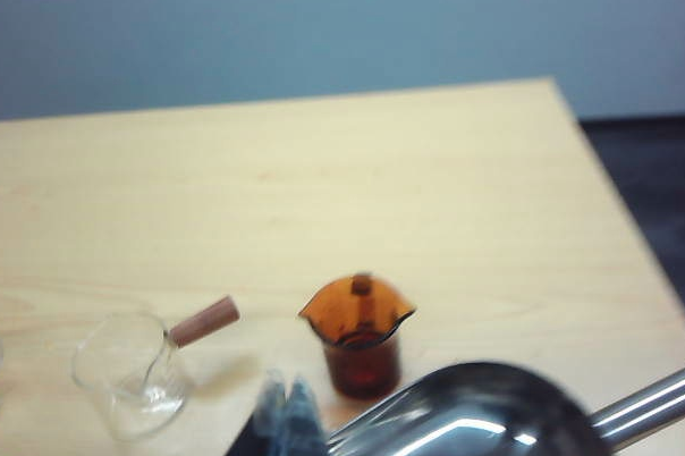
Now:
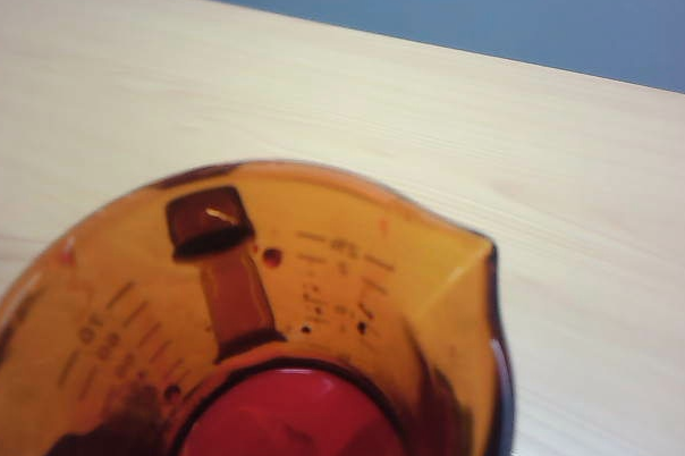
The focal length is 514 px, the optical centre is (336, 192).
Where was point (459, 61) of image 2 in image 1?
[227, 110]
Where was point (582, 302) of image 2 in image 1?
[303, 221]
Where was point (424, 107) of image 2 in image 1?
[204, 145]
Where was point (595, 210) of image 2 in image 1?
[313, 172]
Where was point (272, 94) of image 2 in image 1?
[91, 168]
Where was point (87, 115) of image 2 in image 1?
out of view
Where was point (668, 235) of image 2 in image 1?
[353, 172]
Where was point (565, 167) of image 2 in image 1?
[295, 154]
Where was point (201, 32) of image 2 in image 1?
[26, 143]
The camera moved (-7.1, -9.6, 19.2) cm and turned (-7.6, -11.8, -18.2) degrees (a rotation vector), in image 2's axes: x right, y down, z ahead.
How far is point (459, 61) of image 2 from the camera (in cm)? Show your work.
Same point in image 1: (227, 110)
Lens distortion: small
Without the rotation = (227, 110) rotated by (7.6, 11.8, 18.2) degrees = (373, 27)
Disparity in x = 373 - 459 = -86 px
Pixels from centre = 373 - 336 = 37 px
Depth = (focal length * move right - pixels from centre * move ahead) / disparity = (514 * (-7.1) - 37 * 19.2) / (-86) = (-3649.4 - 710.4) / (-86) = -4359.8 / (-86) = 50.7 cm
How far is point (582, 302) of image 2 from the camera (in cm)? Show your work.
Same point in image 1: (303, 221)
Lens distortion: small
Without the rotation = (303, 221) rotated by (7.6, 11.8, 18.2) degrees = (411, 159)
Disparity in x = 411 - 582 = -171 px
Pixels from centre = 411 - 336 = 75 px
Depth = (focal length * move right - pixels from centre * move ahead) / disparity = (514 * (-7.1) - 75 * 19.2) / (-171) = (-3649.4 - 1440) / (-171) = -5089.4 / (-171) = 29.8 cm
